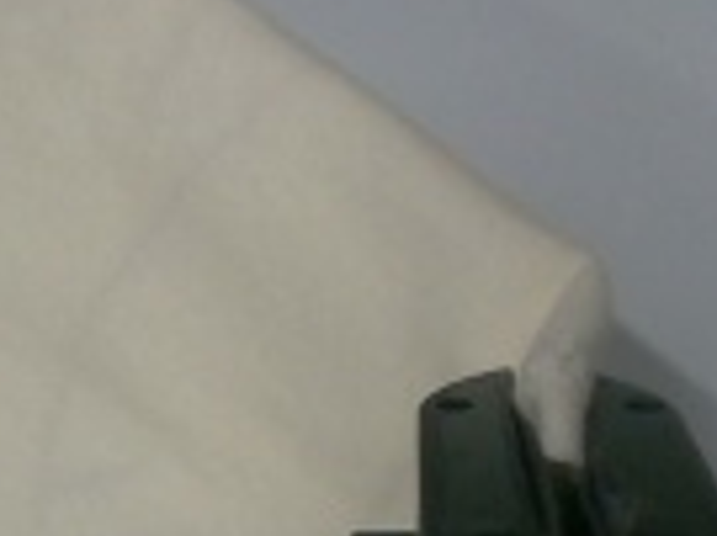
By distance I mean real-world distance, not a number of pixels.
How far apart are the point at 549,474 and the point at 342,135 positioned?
90 mm

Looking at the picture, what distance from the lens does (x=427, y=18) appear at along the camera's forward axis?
0.206m

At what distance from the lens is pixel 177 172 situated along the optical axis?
184 mm

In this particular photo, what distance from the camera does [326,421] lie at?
154 mm

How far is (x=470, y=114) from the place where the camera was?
0.192m

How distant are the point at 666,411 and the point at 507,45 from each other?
0.112m

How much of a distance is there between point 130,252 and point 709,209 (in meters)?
0.088

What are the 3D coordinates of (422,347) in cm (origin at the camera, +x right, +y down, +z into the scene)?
(0.8, 1.1, 15.1)

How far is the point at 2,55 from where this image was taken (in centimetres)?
20.7

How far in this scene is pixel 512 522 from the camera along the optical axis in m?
0.081

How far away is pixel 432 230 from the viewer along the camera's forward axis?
0.161m

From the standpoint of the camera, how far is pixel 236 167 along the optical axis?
18.0cm

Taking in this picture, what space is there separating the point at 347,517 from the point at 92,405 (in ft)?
0.147

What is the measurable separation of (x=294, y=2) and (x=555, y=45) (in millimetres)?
48

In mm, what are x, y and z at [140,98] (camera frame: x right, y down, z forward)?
(-35, -27, 193)

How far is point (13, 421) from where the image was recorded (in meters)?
0.168

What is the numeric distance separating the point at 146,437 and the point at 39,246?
0.040 m

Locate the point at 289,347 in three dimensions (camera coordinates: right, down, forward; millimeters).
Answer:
(-9, 11, 163)
